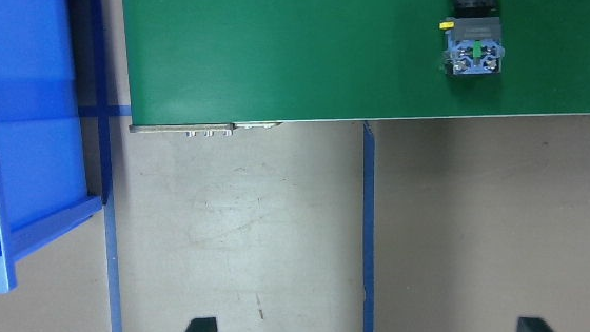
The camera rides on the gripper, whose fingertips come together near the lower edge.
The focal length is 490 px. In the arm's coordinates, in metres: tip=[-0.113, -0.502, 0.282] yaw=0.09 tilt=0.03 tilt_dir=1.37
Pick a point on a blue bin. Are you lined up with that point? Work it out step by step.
Blue bin: at (41, 199)
Spot straight below the gripper: (346, 188)
Offset right in the picture ~ -0.235 m
Offset up in the picture ~ 0.008 m (measured in the arm's xy plane; from this camera angle, the point appears below the landing spot)
Picture right, in the arm's axes = (cos(yaw), sin(yaw)) = (cos(0.09), sin(0.09)) = (0.996, 0.090)
Picture up, in the arm's axes = (-sin(yaw), cos(yaw)) = (-0.090, 0.996)
Move = offset right * picture right + offset up * picture up = -0.235 * (0.996, 0.090) + 0.008 * (-0.090, 0.996) = (-0.235, -0.013) m
Goal = tip + move = (-0.113, -0.502) + (-0.235, -0.013) = (-0.348, -0.515) m
Length of the move = sqrt((-0.235)**2 + (-0.013)**2) = 0.235 m
Lined up (within 0.02 m)? 0.235 >= 0.02, so no
